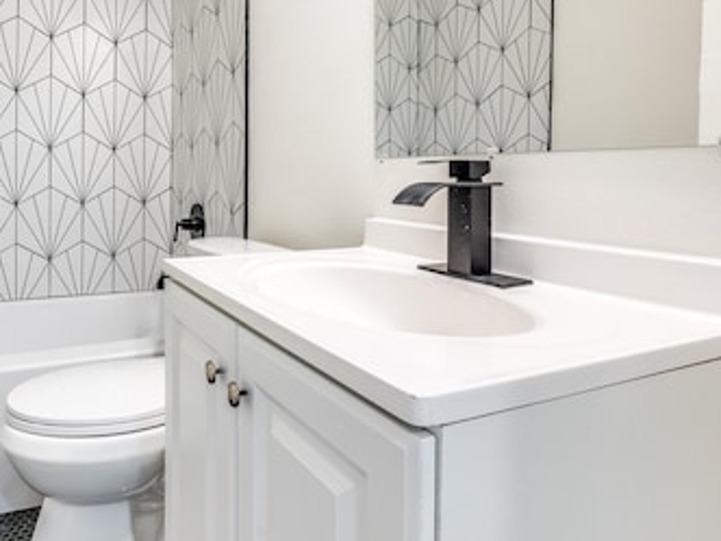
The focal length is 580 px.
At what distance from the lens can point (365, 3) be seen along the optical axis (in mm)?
1262

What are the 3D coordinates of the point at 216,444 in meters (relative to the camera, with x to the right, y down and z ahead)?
(-0.21, 0.24, 0.82)

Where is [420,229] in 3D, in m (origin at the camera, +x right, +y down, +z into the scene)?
(0.10, -0.08, 1.13)

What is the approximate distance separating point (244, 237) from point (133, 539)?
876 millimetres

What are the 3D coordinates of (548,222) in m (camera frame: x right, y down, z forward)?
(0.27, -0.08, 0.96)

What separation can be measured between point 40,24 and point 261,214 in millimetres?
1318

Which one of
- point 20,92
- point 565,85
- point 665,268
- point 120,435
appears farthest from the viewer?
point 20,92

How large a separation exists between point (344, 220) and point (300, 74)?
1.39ft

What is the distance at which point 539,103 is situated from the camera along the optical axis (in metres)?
0.97

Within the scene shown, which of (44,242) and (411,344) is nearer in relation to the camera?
(411,344)

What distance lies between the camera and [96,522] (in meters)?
1.34

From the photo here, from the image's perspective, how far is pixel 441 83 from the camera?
1140 millimetres

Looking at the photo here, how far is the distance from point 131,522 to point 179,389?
63 cm

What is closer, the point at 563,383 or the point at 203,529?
the point at 563,383

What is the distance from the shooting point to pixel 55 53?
2109mm

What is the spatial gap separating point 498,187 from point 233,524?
66 centimetres

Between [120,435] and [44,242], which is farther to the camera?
[44,242]

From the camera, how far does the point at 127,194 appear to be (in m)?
2.41

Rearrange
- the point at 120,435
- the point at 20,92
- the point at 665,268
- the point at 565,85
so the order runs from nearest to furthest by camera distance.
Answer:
the point at 665,268
the point at 565,85
the point at 120,435
the point at 20,92

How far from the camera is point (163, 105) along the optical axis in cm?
242

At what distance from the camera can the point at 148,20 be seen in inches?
91.1

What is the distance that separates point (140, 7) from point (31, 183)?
90 cm

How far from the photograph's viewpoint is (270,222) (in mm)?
1696
